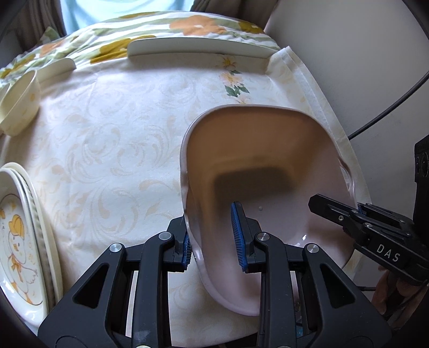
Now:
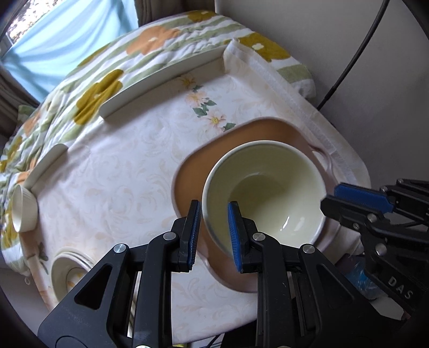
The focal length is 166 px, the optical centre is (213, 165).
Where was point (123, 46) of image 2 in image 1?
[169, 19]
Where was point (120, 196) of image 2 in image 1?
[105, 133]
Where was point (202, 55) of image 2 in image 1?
[252, 46]
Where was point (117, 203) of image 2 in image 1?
[97, 140]
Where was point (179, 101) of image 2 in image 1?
[213, 73]
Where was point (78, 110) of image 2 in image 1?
[99, 54]
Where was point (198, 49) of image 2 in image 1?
hidden
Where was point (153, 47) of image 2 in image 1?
[196, 33]
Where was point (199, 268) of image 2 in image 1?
hidden
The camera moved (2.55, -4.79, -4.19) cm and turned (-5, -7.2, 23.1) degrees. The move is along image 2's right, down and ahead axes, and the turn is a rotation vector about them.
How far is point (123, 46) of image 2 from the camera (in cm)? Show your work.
In image 1: (169, 19)
Lens distortion: too large to triangulate
Depth by eye ≈ 67.7 cm
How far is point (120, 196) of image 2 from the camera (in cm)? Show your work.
In image 1: (105, 133)
Lens distortion: too large to triangulate
Depth by eye ≈ 21.4 cm
